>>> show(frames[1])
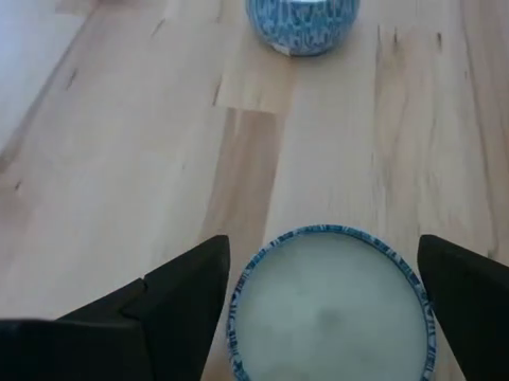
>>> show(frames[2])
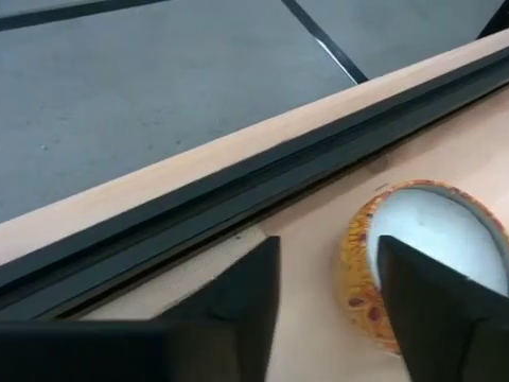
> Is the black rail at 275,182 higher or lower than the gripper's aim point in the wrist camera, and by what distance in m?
up: 0.009
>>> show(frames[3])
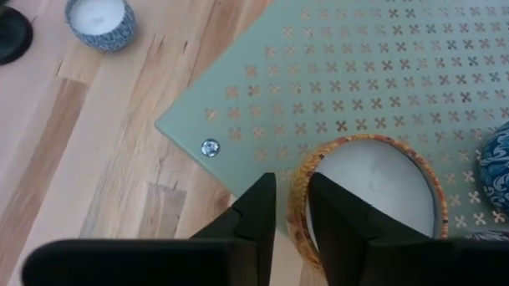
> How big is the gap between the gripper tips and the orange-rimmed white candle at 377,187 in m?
0.041
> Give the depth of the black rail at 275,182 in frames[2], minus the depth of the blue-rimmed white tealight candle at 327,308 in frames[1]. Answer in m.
0.045
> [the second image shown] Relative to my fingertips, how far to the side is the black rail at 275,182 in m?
left: 0.021
